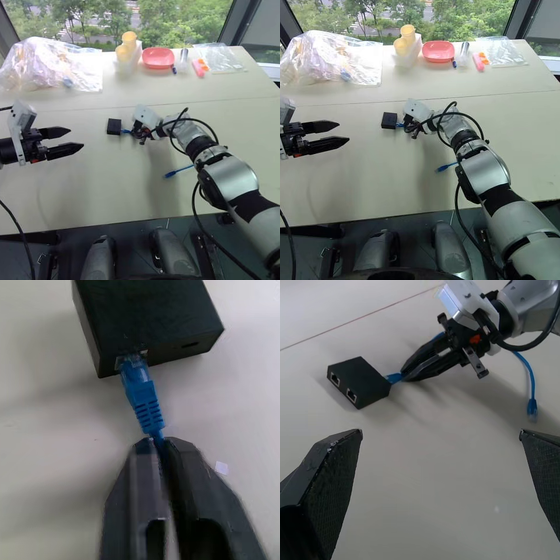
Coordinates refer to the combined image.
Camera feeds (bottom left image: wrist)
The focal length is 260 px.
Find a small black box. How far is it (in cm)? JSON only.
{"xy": [143, 317], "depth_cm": 9.8}
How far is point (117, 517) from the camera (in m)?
0.064
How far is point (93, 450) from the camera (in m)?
0.105
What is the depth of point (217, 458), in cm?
10.6
